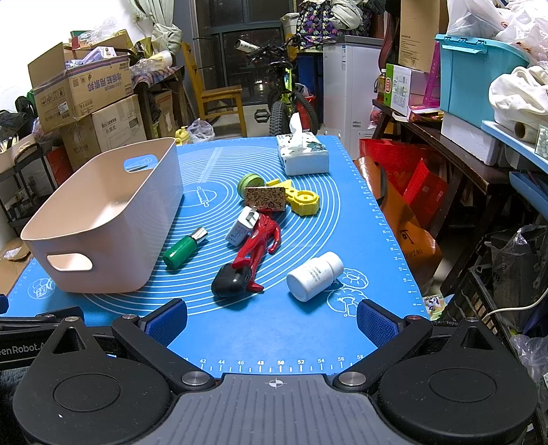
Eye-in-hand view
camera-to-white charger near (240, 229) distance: 355 millimetres.
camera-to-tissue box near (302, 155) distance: 522 millimetres.
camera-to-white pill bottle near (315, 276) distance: 279 millimetres.
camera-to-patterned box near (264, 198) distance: 395 millimetres.
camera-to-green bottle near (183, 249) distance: 351 millimetres.
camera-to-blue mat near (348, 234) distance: 386 millimetres.
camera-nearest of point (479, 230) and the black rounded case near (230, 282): The black rounded case near (230, 282).
